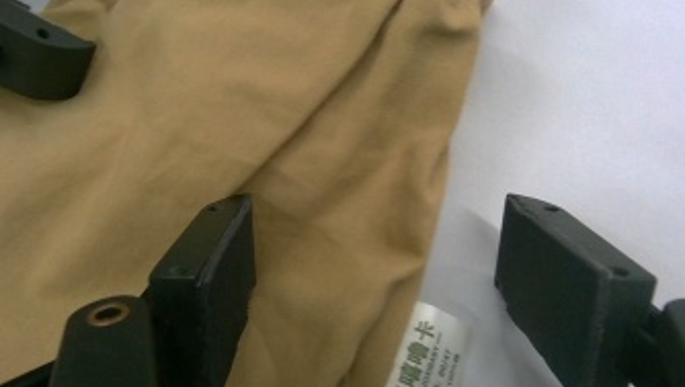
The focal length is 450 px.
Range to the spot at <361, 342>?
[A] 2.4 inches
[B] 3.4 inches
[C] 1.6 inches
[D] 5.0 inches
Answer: [B] 3.4 inches
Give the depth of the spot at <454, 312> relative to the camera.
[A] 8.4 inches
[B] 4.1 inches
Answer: [B] 4.1 inches
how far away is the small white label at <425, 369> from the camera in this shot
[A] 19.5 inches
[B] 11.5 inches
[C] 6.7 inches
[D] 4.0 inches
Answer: [D] 4.0 inches
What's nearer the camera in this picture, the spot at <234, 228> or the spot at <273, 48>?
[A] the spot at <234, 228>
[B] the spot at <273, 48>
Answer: [A] the spot at <234, 228>
